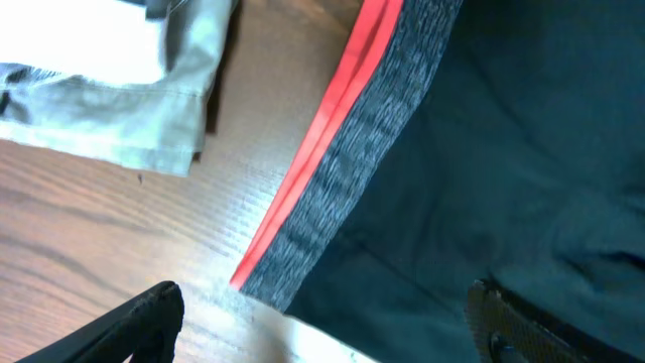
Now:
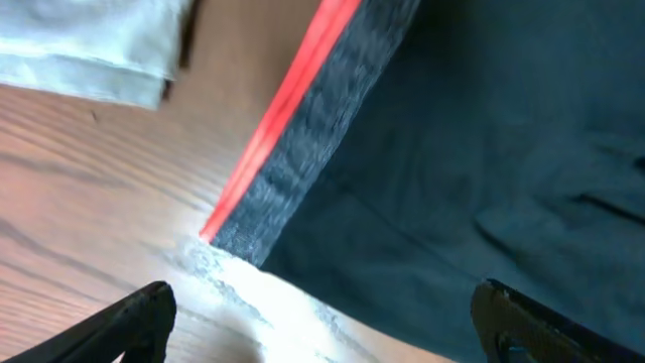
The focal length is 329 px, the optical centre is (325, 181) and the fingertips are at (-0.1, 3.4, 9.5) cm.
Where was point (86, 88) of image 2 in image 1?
[129, 161]
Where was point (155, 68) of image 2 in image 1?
[184, 146]
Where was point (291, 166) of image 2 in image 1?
[310, 224]
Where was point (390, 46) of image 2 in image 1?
[406, 111]
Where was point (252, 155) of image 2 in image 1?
[274, 215]
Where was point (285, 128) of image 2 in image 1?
[304, 190]
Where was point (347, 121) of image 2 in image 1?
[363, 182]
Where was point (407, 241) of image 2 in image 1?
[423, 294]
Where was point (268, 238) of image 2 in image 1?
[290, 289]
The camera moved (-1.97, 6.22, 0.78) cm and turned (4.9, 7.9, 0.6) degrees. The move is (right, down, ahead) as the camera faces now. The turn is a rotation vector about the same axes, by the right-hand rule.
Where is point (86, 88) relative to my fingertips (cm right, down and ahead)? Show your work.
Match in image 1: (129, 161)
Lens distortion: small
Without the rotation = (129, 161) rotated by (-4.9, -7.9, -0.6) degrees = (62, 191)
Parallax in y = 191 - 88 = 103 px
Pixels from centre = 191 - 181 = 10 px
Depth = (focal length * move down - pixels from centre * move ahead) / parallax = (329 * 6.22 - 10 * 0.78) / 103 = (2046.38 - 7.8) / 103 = 2038.58 / 103 = 19.8 cm
Right of the camera ≈ -14.6 cm
Down from the camera ≈ -5.7 cm
Offset = (right, down, depth) - fingertips = (-14.6, -5.7, 19.8) - (-0.1, 3.4, 9.5) = (-14.5, -9.1, 10.3) cm
Between the fingers? no
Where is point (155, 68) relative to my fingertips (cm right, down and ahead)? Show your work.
Match in image 1: (184, 146)
Lens distortion: small
Without the rotation = (184, 146) rotated by (-4.9, -7.9, -0.6) degrees = (127, 175)
Parallax in y = 175 - 68 = 107 px
Pixels from centre = 175 - 181 = -6 px
Depth = (focal length * move down - pixels from centre * move ahead) / parallax = (329 * 6.22 - (-6) * 0.78) / 107 = (2046.38 - (-4.68)) / 107 = 2051.06 / 107 = 19.2 cm
Right of the camera = (x - centre x) * depth / focal length = (155 - 325) * 19.2 / 329 = -9.9 cm
Down from the camera = (y - centre y) * depth / focal length = (68 - 181) * 19.2 / 329 = -6.6 cm
Offset = (right, down, depth) - fingertips = (-9.9, -6.6, 19.2) - (-0.1, 3.4, 9.5) = (-9.8, -10.0, 9.7) cm
Between the fingers? no
